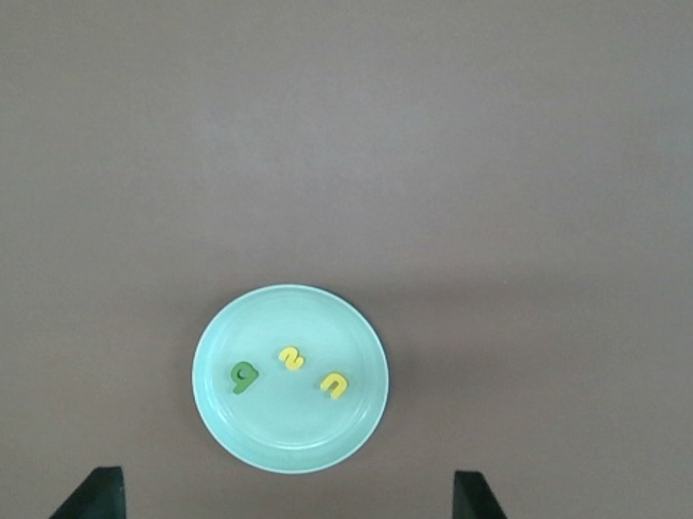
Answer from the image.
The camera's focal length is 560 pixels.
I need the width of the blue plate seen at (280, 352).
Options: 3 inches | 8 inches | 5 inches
8 inches
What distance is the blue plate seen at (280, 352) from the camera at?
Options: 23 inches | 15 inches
23 inches
